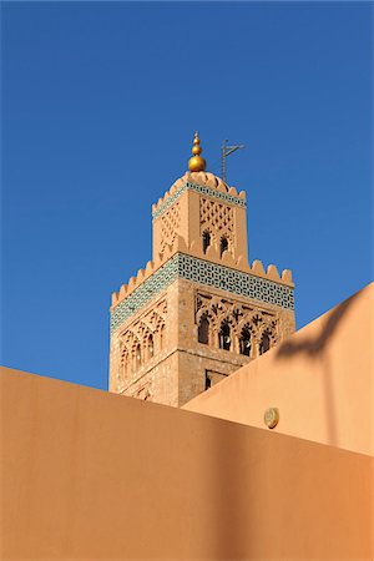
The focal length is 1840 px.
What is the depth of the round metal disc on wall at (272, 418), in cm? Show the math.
Edges: (271, 407), (271, 429)
True span ≈ 18.0 cm
Span in the image = 429 - 407 = 22 px
Distance from the camera = focal length × true span / span in the image = 1840 × 18.0 / 22 = 1505.5 cm
